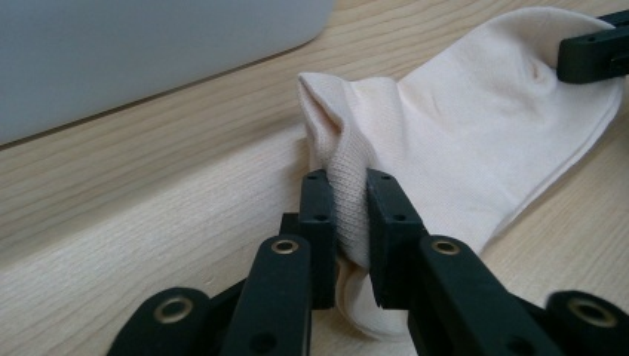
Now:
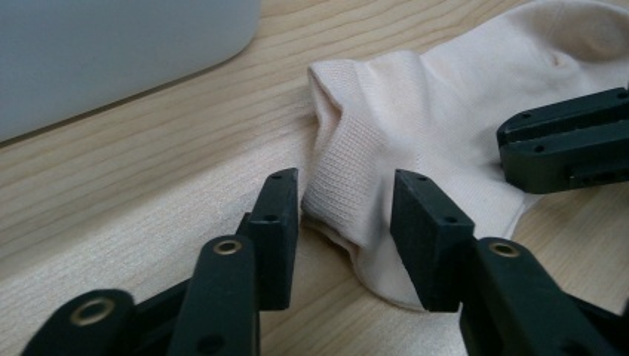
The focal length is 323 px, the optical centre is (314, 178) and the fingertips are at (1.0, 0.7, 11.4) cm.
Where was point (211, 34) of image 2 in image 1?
[303, 21]
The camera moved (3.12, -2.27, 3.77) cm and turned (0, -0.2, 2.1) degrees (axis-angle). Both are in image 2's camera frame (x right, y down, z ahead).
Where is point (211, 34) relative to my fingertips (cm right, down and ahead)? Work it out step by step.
In image 1: (303, 21)
Lens distortion: small
Corrected for the turn = (303, 21) rotated by (0, 0.2, -2.1) degrees = (298, 22)
Disparity in x = 298 - 211 = 87 px
Pixels from centre = 298 - 314 = -16 px
Depth = (focal length · move right - pixels from centre · move ahead) / disparity = (323 · 3.12 - (-16) · 3.77) / 87 = (1007.76 - (-60.32)) / 87 = 1068.08 / 87 = 12.3 cm
Right of the camera = (x - centre x) · depth / focal length = (211 - 314) · 12.3 / 323 = -3.9 cm
Down from the camera = (y - centre y) · depth / focal length = (34 - 178) · 12.3 / 323 = -5.5 cm
From the fingertips = (right, down, depth) - fingertips = (-3.9, -5.5, 12.3) - (1.0, 0.7, 11.4) = (-4.9, -6.2, 0.9) cm
Would closing now pinch that exact spot? no
